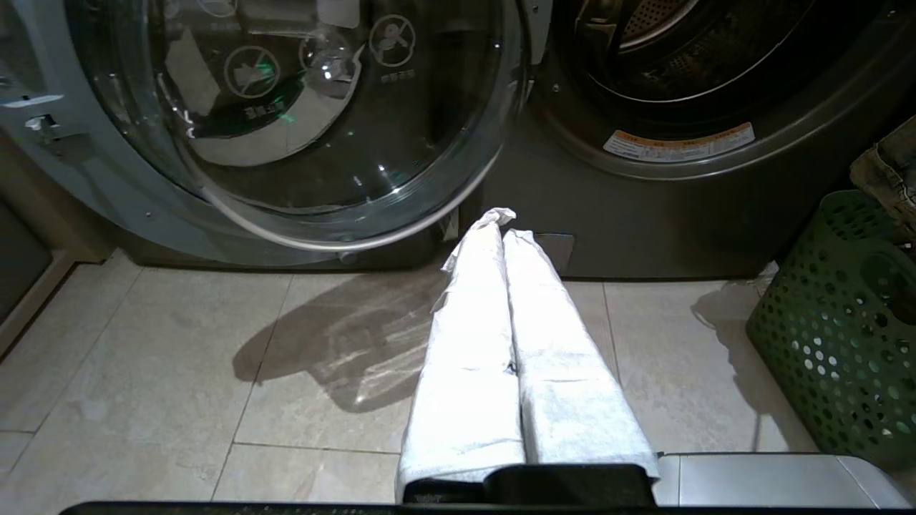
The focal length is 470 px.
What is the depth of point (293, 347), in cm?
89.3
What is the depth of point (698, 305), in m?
0.968
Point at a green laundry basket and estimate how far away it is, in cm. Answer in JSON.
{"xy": [831, 330], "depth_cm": 70.6}
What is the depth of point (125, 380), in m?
0.852
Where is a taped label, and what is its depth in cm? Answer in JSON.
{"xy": [656, 151], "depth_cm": 77.4}
